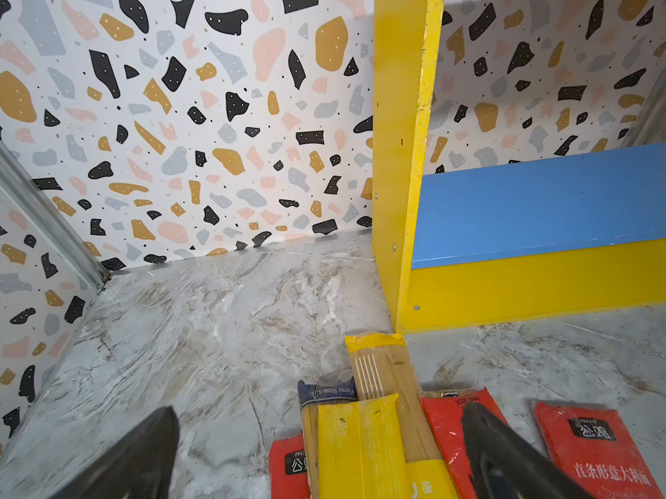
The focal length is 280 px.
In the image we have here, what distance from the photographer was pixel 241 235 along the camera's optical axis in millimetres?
646

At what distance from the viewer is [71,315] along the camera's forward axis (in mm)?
559

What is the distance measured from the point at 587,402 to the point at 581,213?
0.735 feet

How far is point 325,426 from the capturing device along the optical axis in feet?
0.959

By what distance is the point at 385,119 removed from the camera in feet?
1.227

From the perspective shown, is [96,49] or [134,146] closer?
[96,49]

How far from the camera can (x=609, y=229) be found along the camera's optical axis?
36.6 cm

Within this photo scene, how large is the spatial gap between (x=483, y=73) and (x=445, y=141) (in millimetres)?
116

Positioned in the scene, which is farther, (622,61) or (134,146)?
(622,61)

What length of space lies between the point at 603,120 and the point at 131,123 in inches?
35.62

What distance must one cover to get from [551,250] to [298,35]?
45.8cm

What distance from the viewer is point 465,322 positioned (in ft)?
1.446

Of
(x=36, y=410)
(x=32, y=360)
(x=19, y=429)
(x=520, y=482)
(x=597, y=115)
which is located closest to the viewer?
(x=520, y=482)

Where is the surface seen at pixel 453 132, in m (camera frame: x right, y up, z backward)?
(0.237, 0.215, -0.582)

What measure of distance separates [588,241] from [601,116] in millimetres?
418

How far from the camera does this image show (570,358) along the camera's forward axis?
0.395m

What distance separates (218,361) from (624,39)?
854 mm

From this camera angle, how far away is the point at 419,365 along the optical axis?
1.331 ft

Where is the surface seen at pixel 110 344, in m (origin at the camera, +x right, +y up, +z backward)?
(-0.393, -0.157, -0.476)

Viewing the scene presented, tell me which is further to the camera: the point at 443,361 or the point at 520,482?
the point at 443,361

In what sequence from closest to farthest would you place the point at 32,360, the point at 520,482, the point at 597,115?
the point at 520,482, the point at 32,360, the point at 597,115

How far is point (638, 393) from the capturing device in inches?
14.10

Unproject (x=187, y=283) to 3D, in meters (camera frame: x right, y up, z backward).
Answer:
(-0.301, -0.067, -0.572)
